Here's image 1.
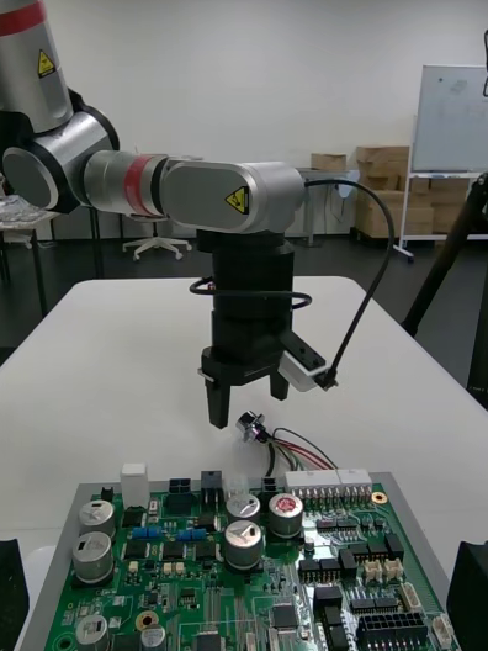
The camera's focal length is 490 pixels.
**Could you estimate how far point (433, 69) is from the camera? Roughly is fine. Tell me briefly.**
Close to 14ft.

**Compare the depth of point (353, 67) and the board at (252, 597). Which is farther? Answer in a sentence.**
I think point (353, 67).

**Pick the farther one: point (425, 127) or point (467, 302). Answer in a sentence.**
Point (425, 127) is more distant.

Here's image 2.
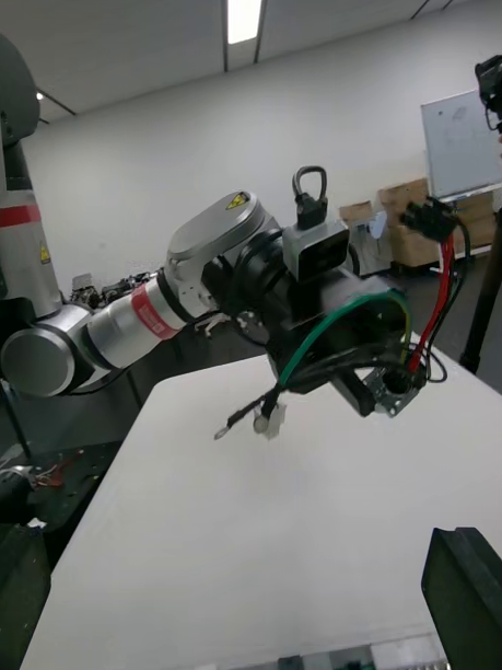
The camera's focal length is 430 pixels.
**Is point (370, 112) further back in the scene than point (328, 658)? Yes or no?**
Yes.

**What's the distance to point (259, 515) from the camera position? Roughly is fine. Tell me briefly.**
Looks like 2ft.

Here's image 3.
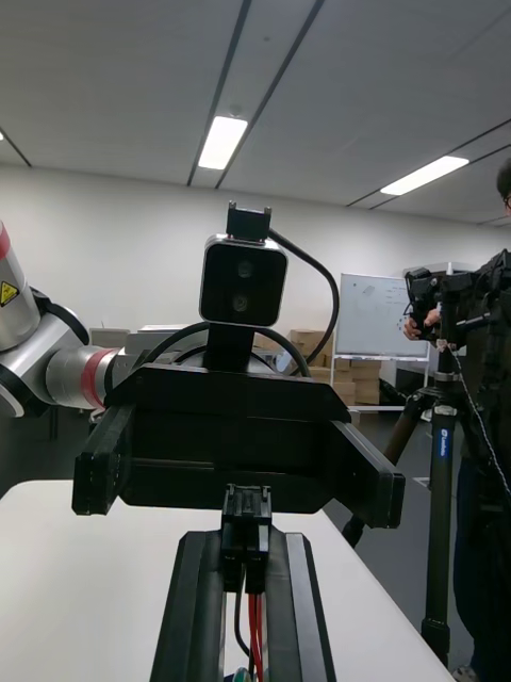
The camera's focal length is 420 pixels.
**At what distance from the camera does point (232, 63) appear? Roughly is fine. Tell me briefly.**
Looks like 10ft.

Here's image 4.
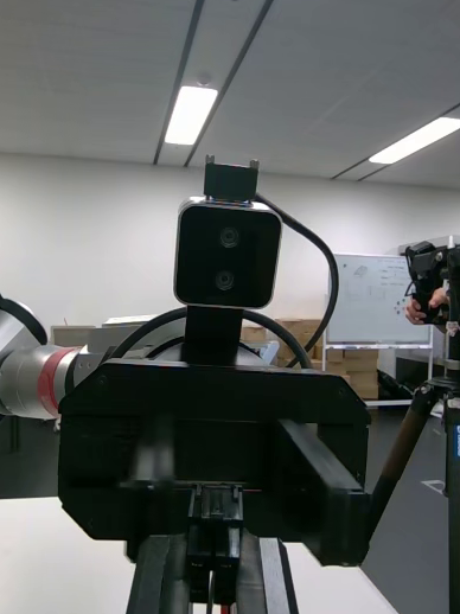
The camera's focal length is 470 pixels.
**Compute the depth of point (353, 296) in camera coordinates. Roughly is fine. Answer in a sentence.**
That's 16ft.

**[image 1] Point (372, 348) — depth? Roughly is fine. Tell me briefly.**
Estimated at 3ft.

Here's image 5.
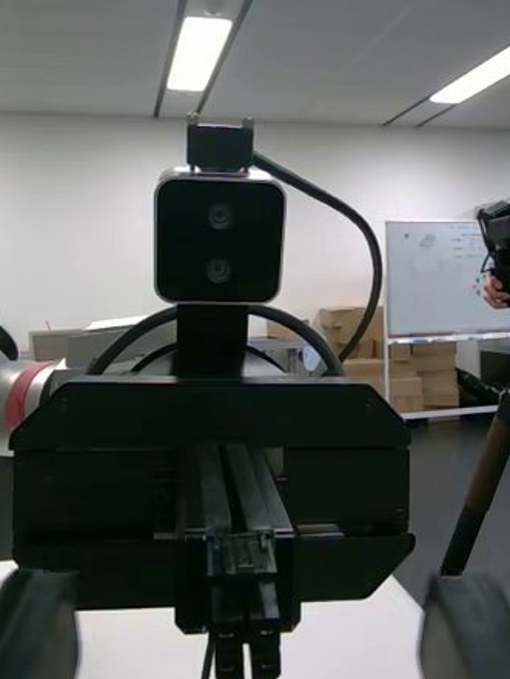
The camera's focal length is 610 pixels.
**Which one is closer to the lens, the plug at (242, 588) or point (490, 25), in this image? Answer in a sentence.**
The plug at (242, 588) is in front.

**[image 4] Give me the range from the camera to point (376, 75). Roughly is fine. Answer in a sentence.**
It's about 12ft away.

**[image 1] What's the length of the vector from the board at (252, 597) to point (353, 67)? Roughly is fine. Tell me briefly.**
About 19ft apart.

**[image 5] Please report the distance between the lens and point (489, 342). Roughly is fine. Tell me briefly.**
19ft or so.

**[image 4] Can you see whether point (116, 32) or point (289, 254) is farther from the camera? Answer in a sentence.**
That's point (289, 254).

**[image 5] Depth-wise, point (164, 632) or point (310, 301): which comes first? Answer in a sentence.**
It's point (164, 632).

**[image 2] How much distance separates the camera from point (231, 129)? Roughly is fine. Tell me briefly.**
About 17ft from the camera.

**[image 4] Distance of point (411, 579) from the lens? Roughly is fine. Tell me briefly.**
Close to 7ft.

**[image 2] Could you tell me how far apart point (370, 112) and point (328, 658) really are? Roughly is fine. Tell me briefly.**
19ft or so.

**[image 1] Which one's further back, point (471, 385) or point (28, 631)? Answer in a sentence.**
That would be point (471, 385).

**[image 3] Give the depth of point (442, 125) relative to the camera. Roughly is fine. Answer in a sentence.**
I'd say 13ft.

